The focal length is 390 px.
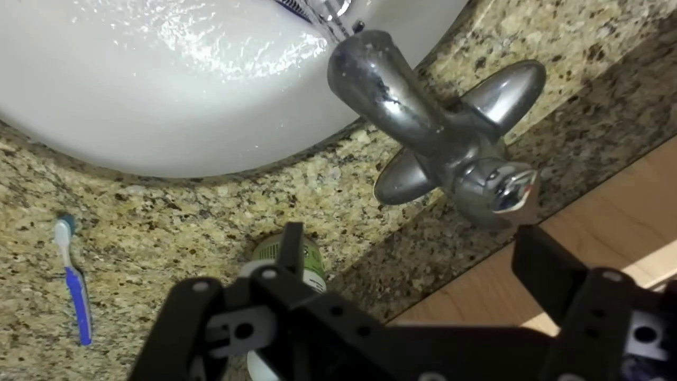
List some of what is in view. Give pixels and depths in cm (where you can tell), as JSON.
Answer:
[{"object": "spout", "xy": [383, 90], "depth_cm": 20.0}, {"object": "small curved faucet", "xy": [444, 129], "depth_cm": 22.0}, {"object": "faucet handle", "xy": [494, 186]}, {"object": "white oval basin", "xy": [159, 134], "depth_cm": 34.5}]

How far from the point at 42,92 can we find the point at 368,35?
0.849 ft

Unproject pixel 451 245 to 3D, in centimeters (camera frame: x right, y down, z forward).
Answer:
(9.5, 4.4, 32.4)

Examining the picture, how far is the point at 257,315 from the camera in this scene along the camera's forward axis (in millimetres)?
112

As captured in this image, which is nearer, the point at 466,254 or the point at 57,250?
the point at 466,254

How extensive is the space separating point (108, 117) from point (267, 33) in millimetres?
162

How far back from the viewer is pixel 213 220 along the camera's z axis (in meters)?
0.34

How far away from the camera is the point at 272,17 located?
0.37 metres

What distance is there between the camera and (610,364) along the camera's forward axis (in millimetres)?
74

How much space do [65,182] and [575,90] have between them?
397 mm

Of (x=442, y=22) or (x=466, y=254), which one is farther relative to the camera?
(x=466, y=254)

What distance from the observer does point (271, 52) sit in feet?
1.26

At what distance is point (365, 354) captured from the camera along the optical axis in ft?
0.25

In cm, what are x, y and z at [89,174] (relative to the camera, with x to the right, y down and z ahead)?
(-19.0, -1.4, 29.6)

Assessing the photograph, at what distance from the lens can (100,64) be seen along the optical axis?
1.083 ft

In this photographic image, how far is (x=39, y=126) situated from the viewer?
0.29 m

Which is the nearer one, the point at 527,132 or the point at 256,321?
the point at 256,321

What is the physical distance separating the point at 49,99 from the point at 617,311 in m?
0.37
